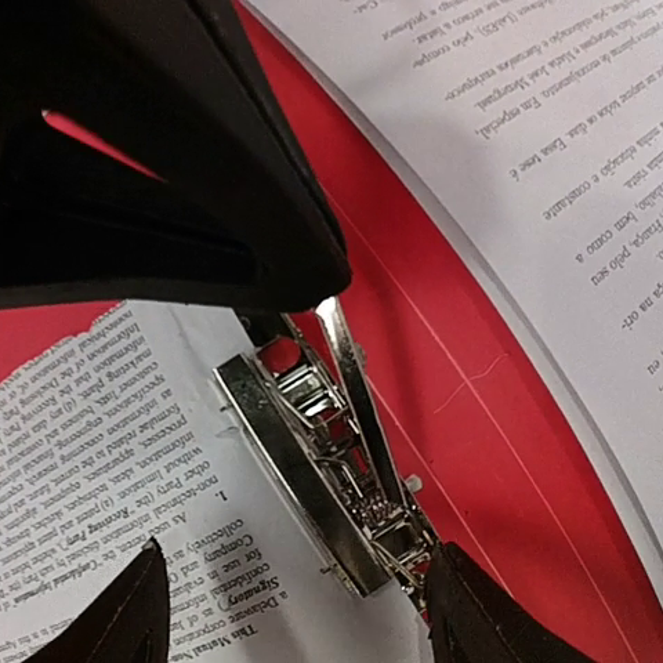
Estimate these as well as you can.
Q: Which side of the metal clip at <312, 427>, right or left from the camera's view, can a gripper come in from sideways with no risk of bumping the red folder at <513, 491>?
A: left
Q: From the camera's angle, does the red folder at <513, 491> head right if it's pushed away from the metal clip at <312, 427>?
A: yes
